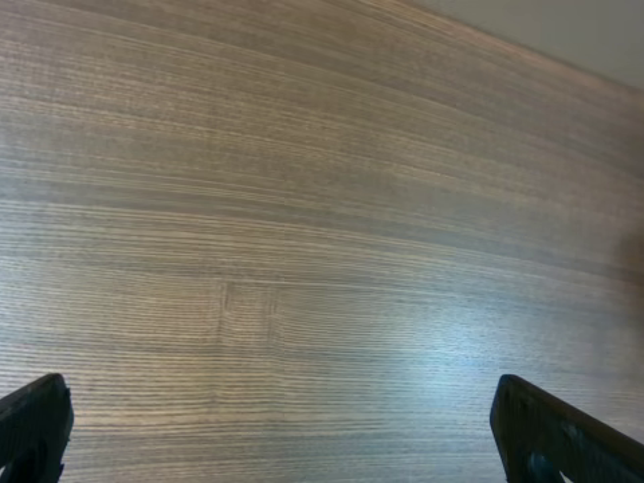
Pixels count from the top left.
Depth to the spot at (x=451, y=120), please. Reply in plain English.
I'd estimate 41.6 cm.

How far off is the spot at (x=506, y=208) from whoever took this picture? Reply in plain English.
42.6 cm or so.

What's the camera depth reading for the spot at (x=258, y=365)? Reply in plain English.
About 30.0 cm from the camera.

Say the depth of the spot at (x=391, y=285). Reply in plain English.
I'd say 35.7 cm.

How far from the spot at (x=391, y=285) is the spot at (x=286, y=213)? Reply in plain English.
Somewhere around 10.3 cm.

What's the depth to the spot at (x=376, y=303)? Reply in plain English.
Close to 34.8 cm.

